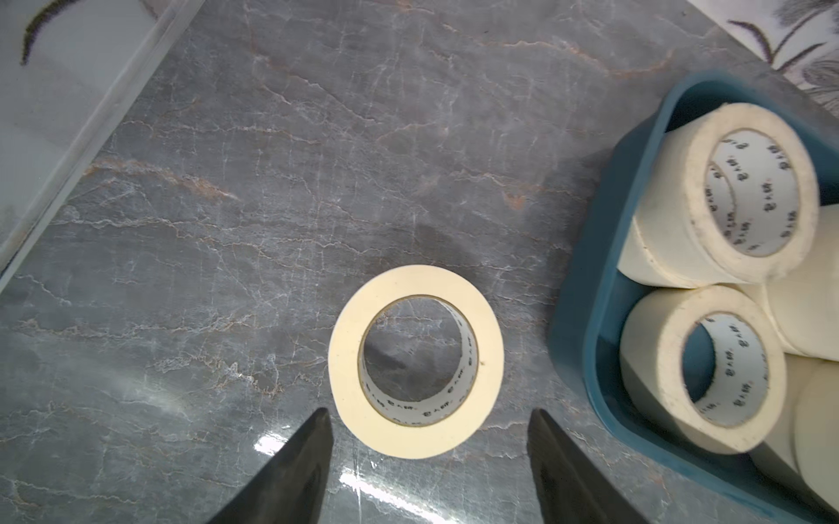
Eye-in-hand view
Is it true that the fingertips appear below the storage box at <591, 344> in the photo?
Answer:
yes
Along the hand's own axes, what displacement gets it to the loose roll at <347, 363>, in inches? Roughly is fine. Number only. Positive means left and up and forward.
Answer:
2, -2, 3
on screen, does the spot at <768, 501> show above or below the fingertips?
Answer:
below
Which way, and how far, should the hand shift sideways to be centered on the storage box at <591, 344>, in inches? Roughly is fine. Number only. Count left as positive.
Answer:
-4
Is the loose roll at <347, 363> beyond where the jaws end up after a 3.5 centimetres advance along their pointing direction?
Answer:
yes
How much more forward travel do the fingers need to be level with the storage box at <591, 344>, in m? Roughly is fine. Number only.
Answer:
0.07
